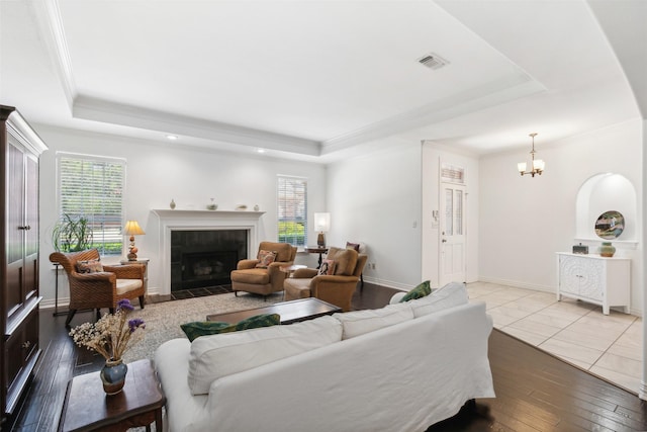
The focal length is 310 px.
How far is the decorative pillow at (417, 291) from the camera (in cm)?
240.5
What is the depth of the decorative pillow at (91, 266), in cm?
389.6
